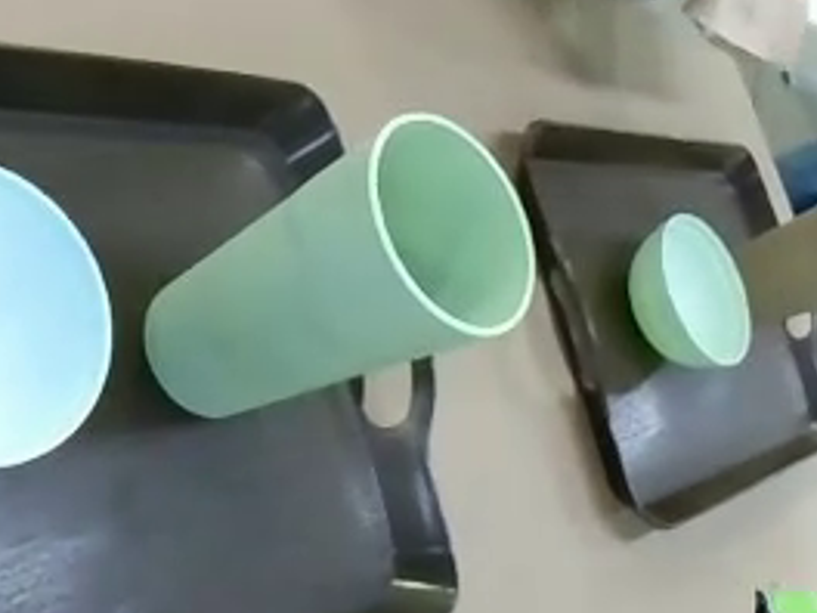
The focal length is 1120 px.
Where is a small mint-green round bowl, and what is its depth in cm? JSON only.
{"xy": [688, 295], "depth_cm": 79.1}
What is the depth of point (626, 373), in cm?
79.1
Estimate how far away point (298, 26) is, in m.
0.74
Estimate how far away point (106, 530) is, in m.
0.47
